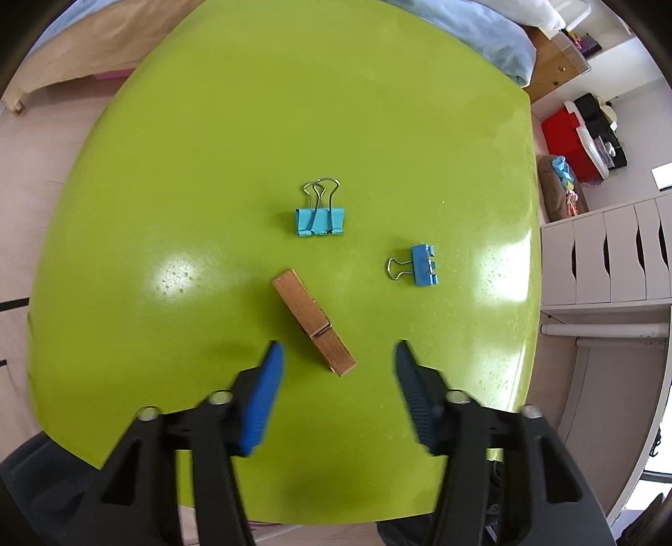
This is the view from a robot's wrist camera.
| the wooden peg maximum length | 6.0 cm |
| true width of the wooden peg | 1.3 cm |
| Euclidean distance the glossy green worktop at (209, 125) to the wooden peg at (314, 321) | 13.6 cm |
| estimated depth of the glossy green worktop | 12.5 cm |
